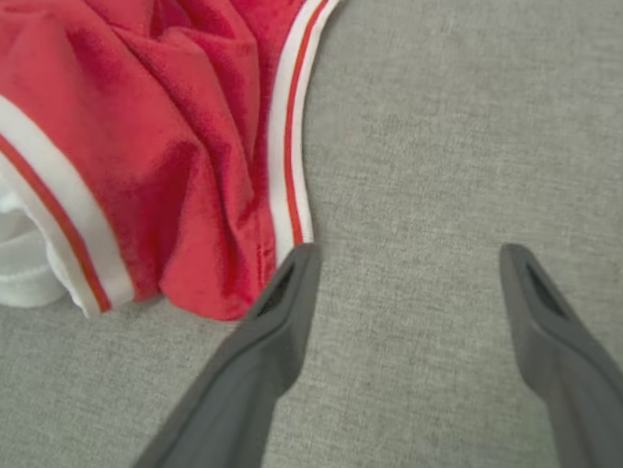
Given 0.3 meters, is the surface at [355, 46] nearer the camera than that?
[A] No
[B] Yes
[B] Yes
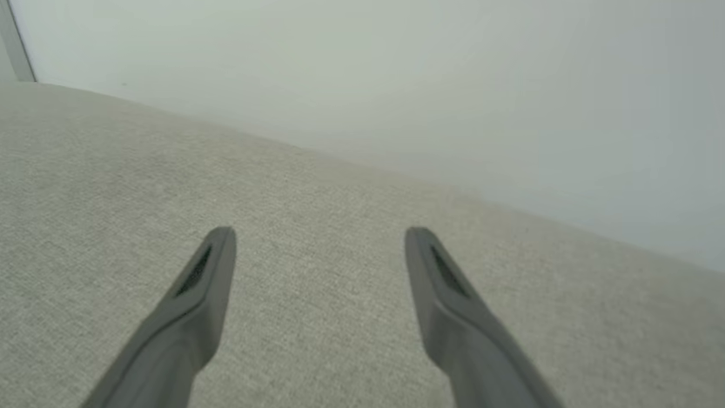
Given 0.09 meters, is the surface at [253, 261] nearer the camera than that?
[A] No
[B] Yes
[A] No
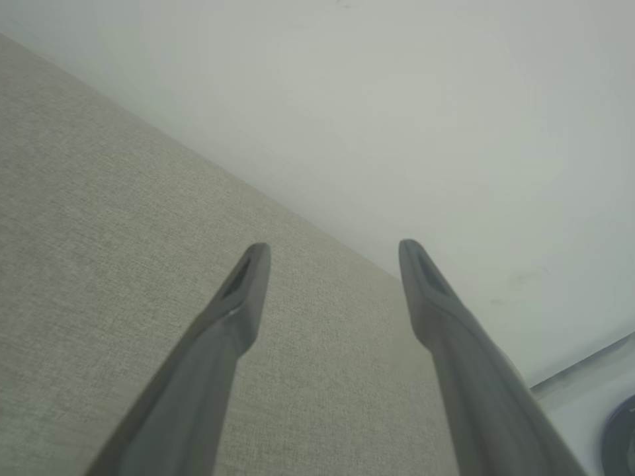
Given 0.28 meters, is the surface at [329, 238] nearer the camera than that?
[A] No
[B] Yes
[A] No
